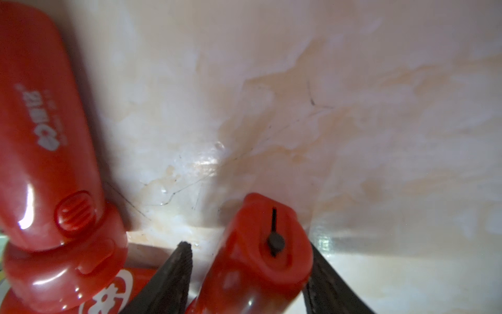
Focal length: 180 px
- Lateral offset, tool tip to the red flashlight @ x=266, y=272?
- That's 0.7 centimetres to the right.
